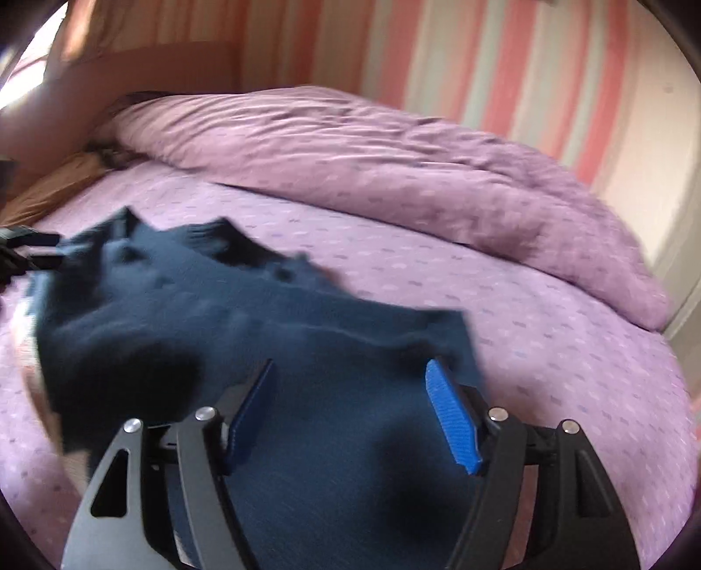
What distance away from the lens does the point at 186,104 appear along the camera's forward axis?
53.6cm

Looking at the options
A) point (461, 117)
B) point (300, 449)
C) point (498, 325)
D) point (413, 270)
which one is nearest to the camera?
point (300, 449)

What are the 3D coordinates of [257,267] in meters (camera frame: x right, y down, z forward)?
(-0.109, -0.020, 0.308)

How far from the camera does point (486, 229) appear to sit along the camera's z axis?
400 mm

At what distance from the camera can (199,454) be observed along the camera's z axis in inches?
2.01

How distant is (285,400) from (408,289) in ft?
0.692

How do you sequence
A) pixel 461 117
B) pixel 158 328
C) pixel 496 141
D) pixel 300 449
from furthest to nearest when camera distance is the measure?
pixel 461 117
pixel 496 141
pixel 158 328
pixel 300 449

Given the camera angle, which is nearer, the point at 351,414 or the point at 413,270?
the point at 351,414

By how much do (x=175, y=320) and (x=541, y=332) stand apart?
1.408 ft

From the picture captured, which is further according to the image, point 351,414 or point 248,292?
point 248,292

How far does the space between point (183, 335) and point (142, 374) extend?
0.051 meters

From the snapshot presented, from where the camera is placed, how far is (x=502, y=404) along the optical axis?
0.730 feet

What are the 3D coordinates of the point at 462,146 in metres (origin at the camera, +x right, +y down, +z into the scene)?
(0.238, -0.297, 0.491)

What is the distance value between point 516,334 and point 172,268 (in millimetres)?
417

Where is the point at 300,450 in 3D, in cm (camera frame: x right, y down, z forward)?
(-3.2, 10.7, 14.9)

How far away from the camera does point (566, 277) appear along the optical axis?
15.35 inches

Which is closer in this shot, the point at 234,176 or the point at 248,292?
the point at 248,292

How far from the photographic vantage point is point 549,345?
0.284m

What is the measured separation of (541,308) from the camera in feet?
1.114

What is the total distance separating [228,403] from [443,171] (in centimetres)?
46.8

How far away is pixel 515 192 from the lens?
397mm

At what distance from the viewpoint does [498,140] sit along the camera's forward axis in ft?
1.708

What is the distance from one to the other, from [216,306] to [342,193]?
28.6 centimetres
